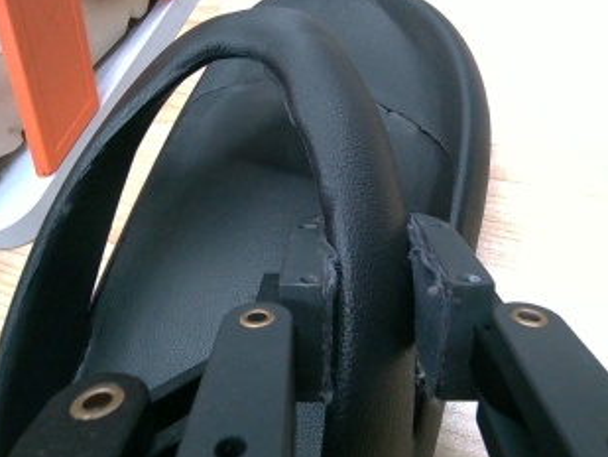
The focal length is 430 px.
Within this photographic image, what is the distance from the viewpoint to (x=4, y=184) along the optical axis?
7.13 inches

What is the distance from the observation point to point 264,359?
62 mm

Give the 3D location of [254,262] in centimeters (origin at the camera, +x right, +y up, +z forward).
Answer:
(-1.5, -1.1, 13.8)

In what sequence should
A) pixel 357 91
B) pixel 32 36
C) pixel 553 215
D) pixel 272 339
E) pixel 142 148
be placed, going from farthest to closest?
1. pixel 142 148
2. pixel 32 36
3. pixel 553 215
4. pixel 357 91
5. pixel 272 339

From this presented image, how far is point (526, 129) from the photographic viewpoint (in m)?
0.152

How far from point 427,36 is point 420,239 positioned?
0.114 meters

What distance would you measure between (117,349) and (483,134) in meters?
0.133

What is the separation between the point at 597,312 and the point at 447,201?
0.178 feet

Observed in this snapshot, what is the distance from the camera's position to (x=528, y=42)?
171mm

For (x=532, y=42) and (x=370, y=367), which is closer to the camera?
(x=370, y=367)

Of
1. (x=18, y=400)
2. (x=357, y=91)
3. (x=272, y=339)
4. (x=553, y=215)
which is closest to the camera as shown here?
(x=272, y=339)

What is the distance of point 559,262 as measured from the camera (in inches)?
5.03

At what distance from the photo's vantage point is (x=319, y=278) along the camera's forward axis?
75mm

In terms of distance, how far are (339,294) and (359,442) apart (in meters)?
0.027

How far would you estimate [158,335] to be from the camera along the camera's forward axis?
0.132 m

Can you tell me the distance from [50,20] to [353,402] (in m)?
0.169

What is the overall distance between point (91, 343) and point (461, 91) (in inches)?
5.86

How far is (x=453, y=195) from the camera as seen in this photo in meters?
0.124

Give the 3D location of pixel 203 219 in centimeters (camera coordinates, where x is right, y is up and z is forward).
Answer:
(-3.7, 0.3, 16.1)

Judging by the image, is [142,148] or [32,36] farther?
[142,148]

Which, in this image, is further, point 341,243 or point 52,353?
point 52,353

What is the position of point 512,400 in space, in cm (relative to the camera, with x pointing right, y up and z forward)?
(3.0, -2.5, 6.0)

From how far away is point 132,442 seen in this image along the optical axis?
5.5 cm
